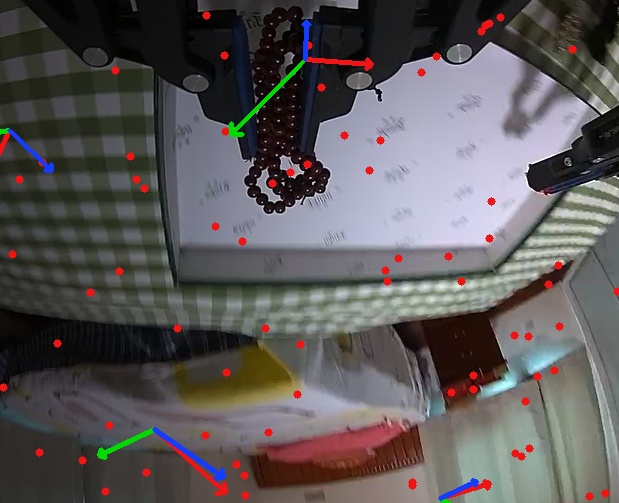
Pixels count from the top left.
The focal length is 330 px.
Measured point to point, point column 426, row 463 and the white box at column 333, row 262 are 90.6 inches apart.
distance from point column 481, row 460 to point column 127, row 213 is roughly 99.2 inches
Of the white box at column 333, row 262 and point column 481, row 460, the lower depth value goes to the white box at column 333, row 262.
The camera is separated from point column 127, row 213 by 8.3 inches.
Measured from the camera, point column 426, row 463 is 72.5 inches away.
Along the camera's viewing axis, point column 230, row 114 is 3.3 inches out.
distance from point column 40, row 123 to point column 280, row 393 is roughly 17.7 inches
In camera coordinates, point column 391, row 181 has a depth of 9.2 inches.
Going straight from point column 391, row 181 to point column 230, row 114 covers 6.7 inches.
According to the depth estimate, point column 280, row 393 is 18.1 inches from the camera.
